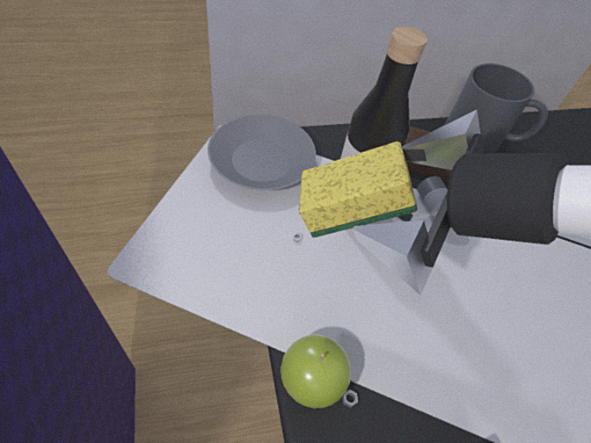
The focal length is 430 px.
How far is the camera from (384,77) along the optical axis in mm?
389

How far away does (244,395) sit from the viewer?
1.296 metres

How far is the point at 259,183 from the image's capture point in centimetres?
54.6

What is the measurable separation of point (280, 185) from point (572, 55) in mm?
876

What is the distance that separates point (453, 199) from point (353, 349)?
8.32 inches

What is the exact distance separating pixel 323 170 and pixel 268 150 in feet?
0.739

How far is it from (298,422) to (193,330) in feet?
3.546

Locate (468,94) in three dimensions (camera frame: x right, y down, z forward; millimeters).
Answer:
(231, -170, 577)

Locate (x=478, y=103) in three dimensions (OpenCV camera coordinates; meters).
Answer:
(0.240, -0.155, 0.566)

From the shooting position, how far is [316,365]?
363 millimetres

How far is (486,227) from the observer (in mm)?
283

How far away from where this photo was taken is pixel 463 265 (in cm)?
51.1

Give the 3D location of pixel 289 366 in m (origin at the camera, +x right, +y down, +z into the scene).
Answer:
(-0.005, 0.126, 0.370)

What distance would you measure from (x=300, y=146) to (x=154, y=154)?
1427mm

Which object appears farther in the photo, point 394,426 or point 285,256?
point 285,256

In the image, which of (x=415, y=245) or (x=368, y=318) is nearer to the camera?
(x=415, y=245)

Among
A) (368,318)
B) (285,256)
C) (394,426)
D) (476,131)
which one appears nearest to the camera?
(476,131)

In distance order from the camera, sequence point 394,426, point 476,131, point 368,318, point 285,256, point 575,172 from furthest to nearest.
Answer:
point 285,256
point 368,318
point 394,426
point 476,131
point 575,172

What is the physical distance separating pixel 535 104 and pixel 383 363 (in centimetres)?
40.5

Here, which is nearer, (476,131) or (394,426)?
(476,131)

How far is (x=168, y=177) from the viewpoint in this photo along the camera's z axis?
178.4 centimetres

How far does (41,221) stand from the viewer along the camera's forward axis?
0.681 metres

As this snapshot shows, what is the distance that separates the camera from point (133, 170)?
1.784m
